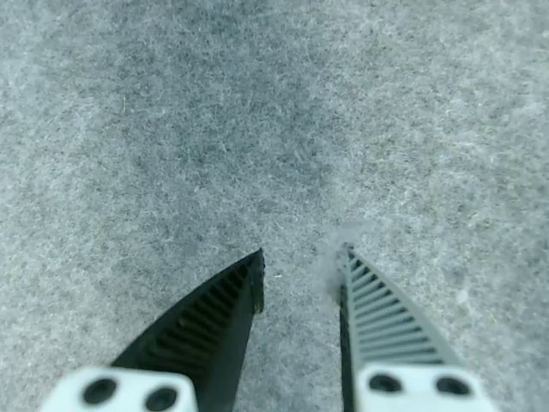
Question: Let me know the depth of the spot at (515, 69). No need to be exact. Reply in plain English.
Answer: The spot at (515, 69) appears at a camera distance of 15cm.

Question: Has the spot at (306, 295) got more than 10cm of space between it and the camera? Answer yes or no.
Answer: yes

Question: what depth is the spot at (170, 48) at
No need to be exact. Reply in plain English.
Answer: The spot at (170, 48) sits 17cm from the camera.

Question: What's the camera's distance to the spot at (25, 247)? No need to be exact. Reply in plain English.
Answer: Along the camera's viewing axis, the spot at (25, 247) is 17cm out.

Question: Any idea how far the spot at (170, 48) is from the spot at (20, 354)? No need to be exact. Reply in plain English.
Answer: Taking depth into account, the spot at (170, 48) and the spot at (20, 354) are 15cm apart.

